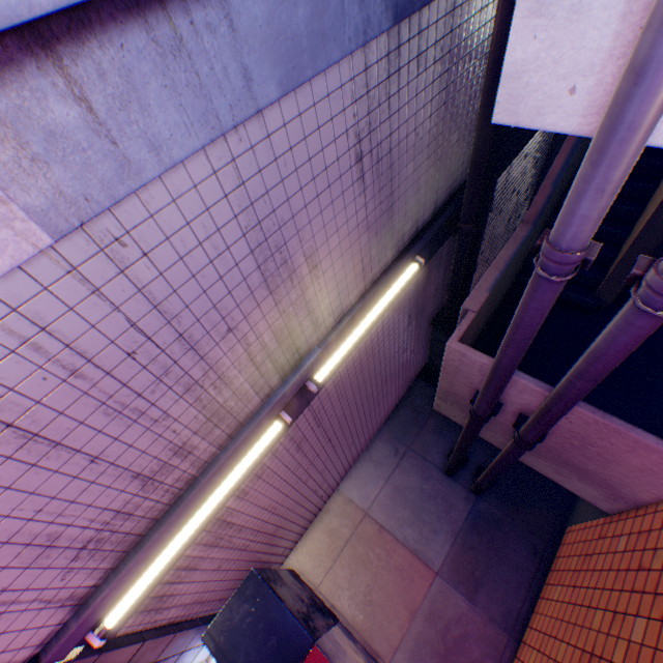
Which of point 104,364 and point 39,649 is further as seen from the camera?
point 39,649

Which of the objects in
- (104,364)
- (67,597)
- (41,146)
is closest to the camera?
(41,146)

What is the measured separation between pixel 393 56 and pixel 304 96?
3.20 feet

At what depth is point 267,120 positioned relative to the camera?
1886mm

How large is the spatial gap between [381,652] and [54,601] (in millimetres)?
5134

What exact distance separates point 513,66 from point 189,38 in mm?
1676

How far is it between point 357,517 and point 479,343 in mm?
3975

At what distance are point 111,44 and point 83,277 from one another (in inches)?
36.3

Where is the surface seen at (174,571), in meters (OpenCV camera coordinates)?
(-1.55, 2.37, 3.27)

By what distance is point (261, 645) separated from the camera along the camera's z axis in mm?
3910

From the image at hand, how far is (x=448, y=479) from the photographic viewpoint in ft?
21.2

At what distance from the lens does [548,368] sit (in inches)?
197

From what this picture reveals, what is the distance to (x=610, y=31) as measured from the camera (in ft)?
4.99

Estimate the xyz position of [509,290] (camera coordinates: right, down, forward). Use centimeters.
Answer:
(319, -74, 596)

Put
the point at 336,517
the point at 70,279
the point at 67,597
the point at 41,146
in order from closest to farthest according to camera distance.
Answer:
the point at 41,146, the point at 70,279, the point at 67,597, the point at 336,517

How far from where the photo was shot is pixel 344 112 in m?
2.31

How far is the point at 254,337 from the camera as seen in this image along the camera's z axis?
2.63m

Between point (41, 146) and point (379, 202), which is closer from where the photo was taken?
point (41, 146)

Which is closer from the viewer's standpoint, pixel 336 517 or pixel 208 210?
pixel 208 210

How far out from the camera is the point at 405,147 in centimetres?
312

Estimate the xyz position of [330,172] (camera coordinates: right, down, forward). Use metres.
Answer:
(0.00, -1.19, 2.48)

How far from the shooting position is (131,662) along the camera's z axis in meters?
3.17

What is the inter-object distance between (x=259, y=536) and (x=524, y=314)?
440cm
